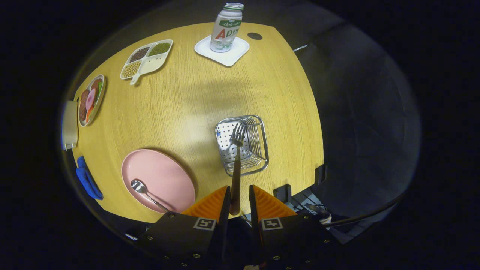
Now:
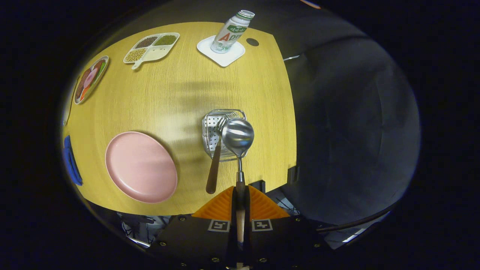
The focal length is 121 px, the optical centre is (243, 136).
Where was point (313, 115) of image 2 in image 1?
[336, 107]
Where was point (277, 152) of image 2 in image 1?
[302, 153]
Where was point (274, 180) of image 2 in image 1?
[301, 183]
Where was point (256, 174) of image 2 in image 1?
[281, 178]
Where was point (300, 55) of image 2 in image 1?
[309, 44]
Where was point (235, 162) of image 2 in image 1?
[257, 169]
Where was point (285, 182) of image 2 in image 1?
[312, 183]
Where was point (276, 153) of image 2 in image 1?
[302, 155]
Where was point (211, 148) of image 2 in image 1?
[230, 158]
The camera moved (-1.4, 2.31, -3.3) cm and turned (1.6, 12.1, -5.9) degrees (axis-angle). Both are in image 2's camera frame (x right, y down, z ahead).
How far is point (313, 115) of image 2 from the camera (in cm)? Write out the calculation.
In image 1: (336, 107)
Lens distortion: too large to triangulate
Estimated depth: about 55.8 cm
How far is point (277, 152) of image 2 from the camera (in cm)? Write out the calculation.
In image 1: (302, 153)
Lens distortion: too large to triangulate
Estimated depth: about 40.8 cm
